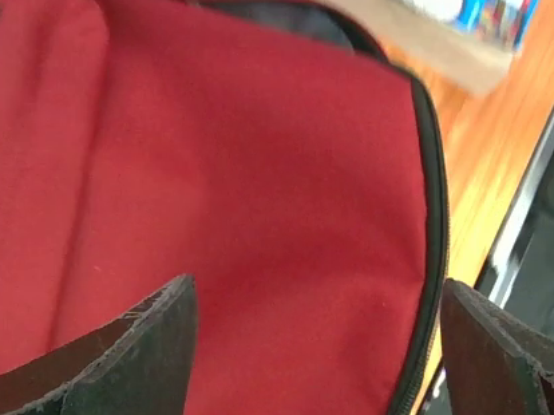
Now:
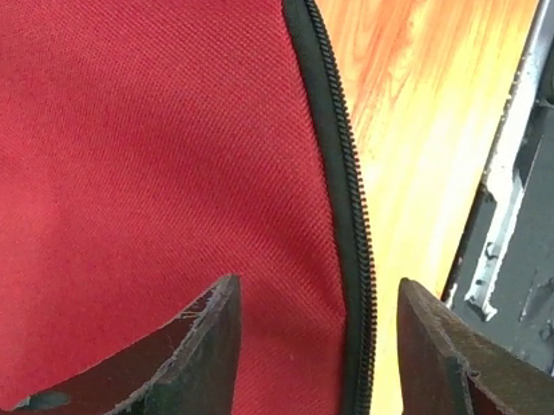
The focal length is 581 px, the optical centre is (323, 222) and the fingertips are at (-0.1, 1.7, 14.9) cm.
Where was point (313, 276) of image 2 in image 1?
[407, 255]
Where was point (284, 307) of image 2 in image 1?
[381, 275]
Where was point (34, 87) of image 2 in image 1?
[215, 115]
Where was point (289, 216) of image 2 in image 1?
[394, 212]
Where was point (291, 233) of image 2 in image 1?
[394, 224]
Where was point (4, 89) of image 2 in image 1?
[189, 113]
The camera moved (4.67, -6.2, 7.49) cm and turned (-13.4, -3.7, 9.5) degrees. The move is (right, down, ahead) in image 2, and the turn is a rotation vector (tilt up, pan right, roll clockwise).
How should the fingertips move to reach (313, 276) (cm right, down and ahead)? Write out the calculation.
Match in image 1: (407, 255)
Lens distortion: small
With the camera's turn undone = (407, 255) rotated by (13.4, 3.7, -9.5) degrees = (440, 100)
Shift in y = 100 − 276 = -176 px
Pixels from centre = 100 − 222 = -122 px
Depth = (focal length × move down − pixels from centre × move ahead) ÷ shift = (581 × (-6.2) − (-122) × 7.49) ÷ (-176) = (-3602.2 − (-913.78)) ÷ (-176) = -2688.42 ÷ (-176) = 15.3 cm
Right of the camera = (x − centre x) × depth ÷ focal length = (313 − 323) × 15.3 ÷ 581 = -0.3 cm
Down from the camera = (y − centre y) × depth ÷ focal length = (276 − 222) × 15.3 ÷ 581 = 1.4 cm
From the fingertips = (right, down, depth) − fingertips = (-0.3, 1.4, 15.3) − (-0.1, 1.7, 14.9) = (-0.2, -0.3, 0.4) cm
Is that point where the fingertips would close? yes
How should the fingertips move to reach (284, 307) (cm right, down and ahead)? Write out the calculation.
Match in image 1: (381, 275)
Lens distortion: small
With the camera's turn undone = (381, 275) rotated by (13.4, 3.7, -9.5) degrees = (417, 125)
Shift in y = 125 − 307 = -182 px
Pixels from centre = 125 − 222 = -97 px
Depth = (focal length × move down − pixels from centre × move ahead) ÷ shift = (581 × (-6.2) − (-97) × 7.49) ÷ (-182) = (-3602.2 − (-726.53)) ÷ (-182) = -2875.67 ÷ (-182) = 15.8 cm
Right of the camera = (x − centre x) × depth ÷ focal length = (284 − 323) × 15.8 ÷ 581 = -1.1 cm
Down from the camera = (y − centre y) × depth ÷ focal length = (307 − 222) × 15.8 ÷ 581 = 2.3 cm
From the fingertips = (right, down, depth) − fingertips = (-1.1, 2.3, 15.8) − (-0.1, 1.7, 14.9) = (-1.0, 0.6, 0.9) cm
Is that point where the fingertips would close? maybe
